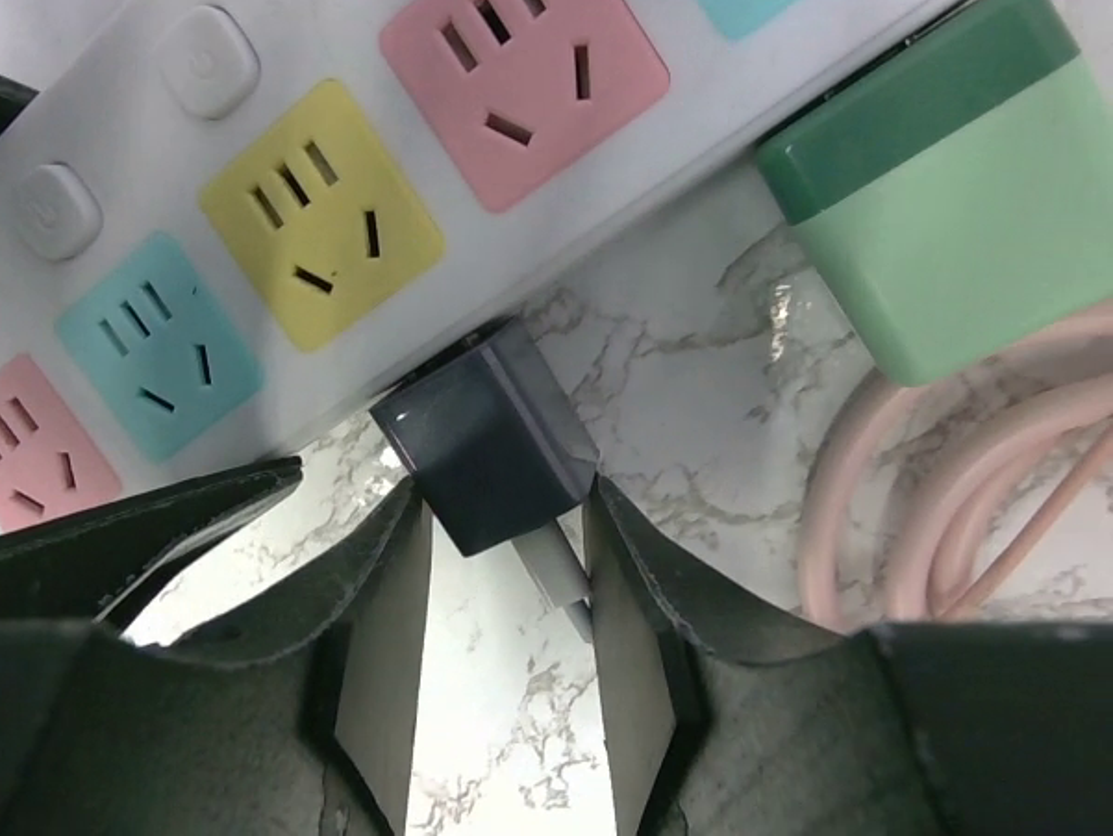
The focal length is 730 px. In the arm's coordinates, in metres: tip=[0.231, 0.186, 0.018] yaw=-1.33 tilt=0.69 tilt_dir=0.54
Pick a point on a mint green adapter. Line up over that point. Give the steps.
Mint green adapter: pixel (941, 188)
Where the gripper would land: (508, 494)
Offset right in the image ≈ 0.068 m
Offset up in the image ≈ 0.058 m
Image right, in the arm's axes = (cos(yaw), sin(yaw)) = (cos(-1.33), sin(-1.33)) = (0.238, -0.971)
Image up, in the arm's axes = (-sin(yaw), cos(yaw)) = (0.971, 0.238)
Move = offset right · image right + offset up · image up = 0.068 · (0.238, -0.971) + 0.058 · (0.971, 0.238) = (0.073, -0.052) m
Goal = tip + move = (0.231, 0.186) + (0.073, -0.052) = (0.304, 0.134) m
Distance to move = √(0.073² + (-0.052)²) = 0.090 m
Already lined up (within 0.02 m)? 0.090 ≥ 0.02, so no
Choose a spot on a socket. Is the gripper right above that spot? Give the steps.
Socket: pixel (152, 336)
Where the gripper would land: (508, 494)
Offset right in the image ≈ -0.062 m
Offset up in the image ≈ 0.035 m
Image right, in the arm's axes = (cos(yaw), sin(yaw)) = (cos(-1.33), sin(-1.33)) = (0.238, -0.971)
Image up, in the arm's axes = (-sin(yaw), cos(yaw)) = (0.971, 0.238)
Move = offset right · image right + offset up · image up = -0.062 · (0.238, -0.971) + 0.035 · (0.971, 0.238) = (0.019, 0.069) m
Goal = tip + move = (0.231, 0.186) + (0.019, 0.069) = (0.250, 0.255) m
Distance to move = √(0.019² + 0.069²) = 0.072 m
Lined up (within 0.02 m)? 0.072 ≥ 0.02, so no
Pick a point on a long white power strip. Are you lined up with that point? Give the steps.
Long white power strip: pixel (317, 158)
Where the gripper would land: (508, 494)
Offset right in the image ≈ -0.025 m
Offset up in the image ≈ 0.064 m
Image right, in the arm's axes = (cos(yaw), sin(yaw)) = (cos(-1.33), sin(-1.33)) = (0.238, -0.971)
Image up, in the arm's axes = (-sin(yaw), cos(yaw)) = (0.971, 0.238)
Move = offset right · image right + offset up · image up = -0.025 · (0.238, -0.971) + 0.064 · (0.971, 0.238) = (0.056, 0.040) m
Goal = tip + move = (0.231, 0.186) + (0.056, 0.040) = (0.287, 0.226) m
Distance to move = √(0.056² + 0.040²) = 0.069 m
Lined up (within 0.02 m)? 0.069 ≥ 0.02, so no
